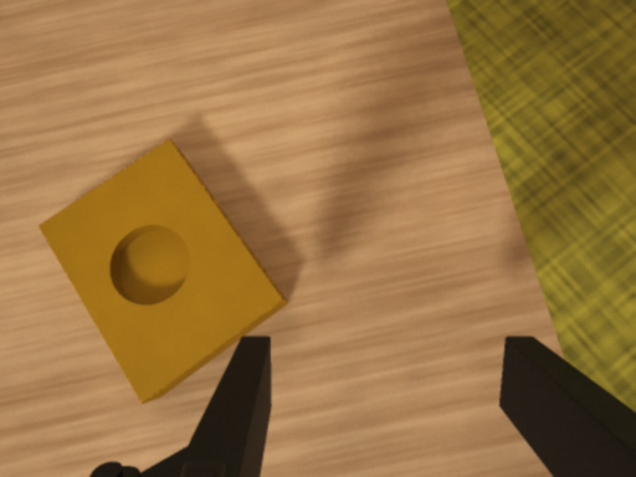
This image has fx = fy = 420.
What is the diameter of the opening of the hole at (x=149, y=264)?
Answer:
about 33 mm
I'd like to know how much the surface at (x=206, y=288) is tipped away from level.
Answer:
about 0°
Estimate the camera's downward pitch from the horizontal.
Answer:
about 77°
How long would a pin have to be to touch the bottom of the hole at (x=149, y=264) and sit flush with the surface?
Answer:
about 8 mm
